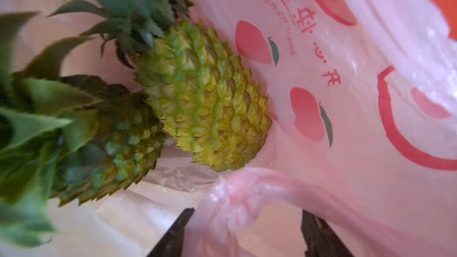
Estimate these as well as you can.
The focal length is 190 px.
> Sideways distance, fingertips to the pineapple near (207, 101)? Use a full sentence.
The left/right displacement of the pineapple near (207, 101) relative to the tool tip is 1.5 in to the left.
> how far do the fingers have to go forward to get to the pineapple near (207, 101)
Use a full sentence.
Counting only the direction the gripper points, the pineapple near (207, 101) is ahead of the jaw tips by 3.5 in.
